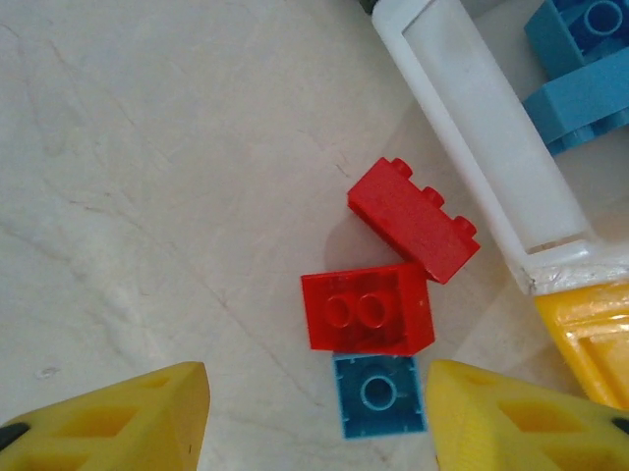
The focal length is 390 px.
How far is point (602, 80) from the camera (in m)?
0.13
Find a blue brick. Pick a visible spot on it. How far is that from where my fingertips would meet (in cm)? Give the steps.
Where the fingertips would meet: pixel (316, 382), depth ≈ 9.3 cm
Blue brick: pixel (376, 385), depth ≈ 14.9 cm
Forward = object depth - fingertip depth = 14.9 - 9.3 = 5.6 cm
Right of the fingertips ≈ 2.4 cm
Down from the fingertips ≈ 2.2 cm
Straight-line distance = √(forward² + right² + down²) = √(5.6² + 2.4² + 2.2²) = 6.5 cm
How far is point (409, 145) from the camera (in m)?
0.17
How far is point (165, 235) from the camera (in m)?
0.18
